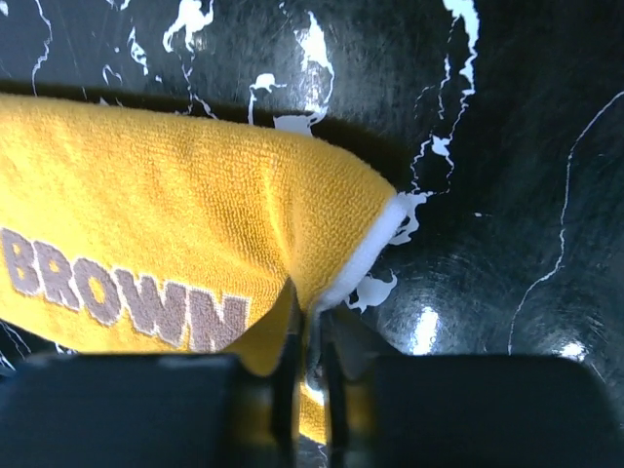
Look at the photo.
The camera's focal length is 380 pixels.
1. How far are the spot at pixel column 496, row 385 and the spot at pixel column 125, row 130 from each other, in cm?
~13.3 cm
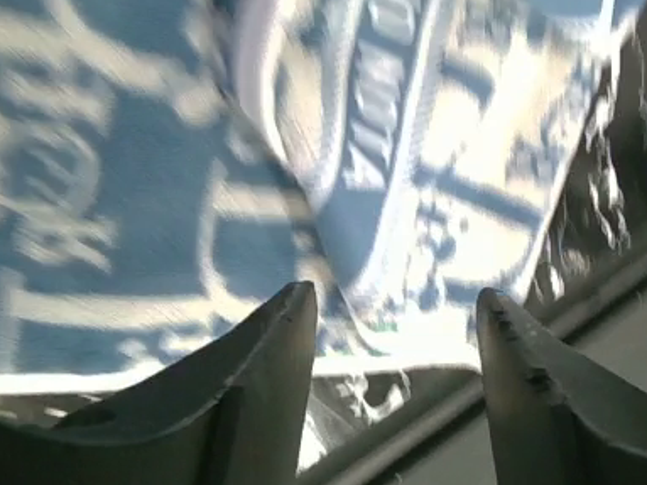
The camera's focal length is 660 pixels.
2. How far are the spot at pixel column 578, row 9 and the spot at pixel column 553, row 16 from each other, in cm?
~0.9 cm
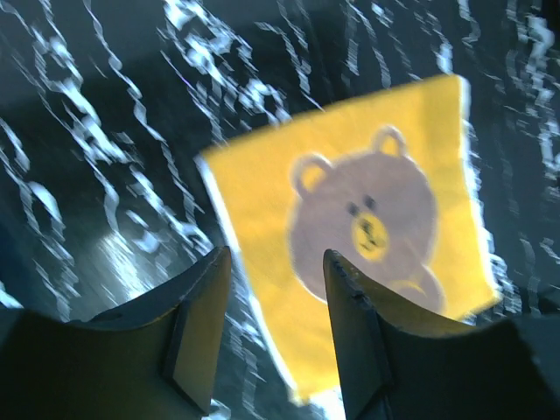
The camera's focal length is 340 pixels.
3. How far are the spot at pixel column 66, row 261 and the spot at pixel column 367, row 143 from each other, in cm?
~26.5 cm
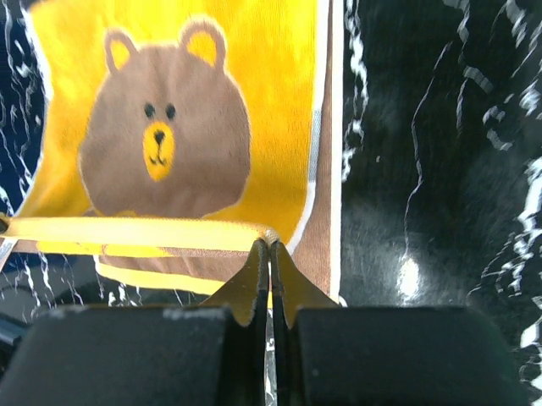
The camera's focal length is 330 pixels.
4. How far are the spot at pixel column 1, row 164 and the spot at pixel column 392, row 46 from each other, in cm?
~42.0 cm
